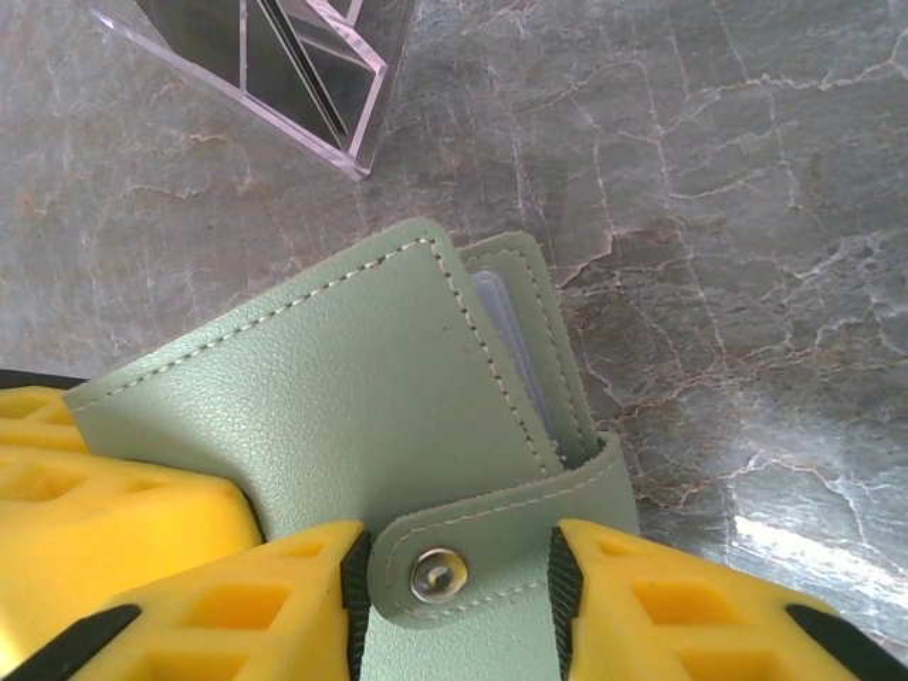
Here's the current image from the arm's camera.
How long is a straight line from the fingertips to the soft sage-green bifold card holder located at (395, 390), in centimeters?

About 3.1 centimeters.

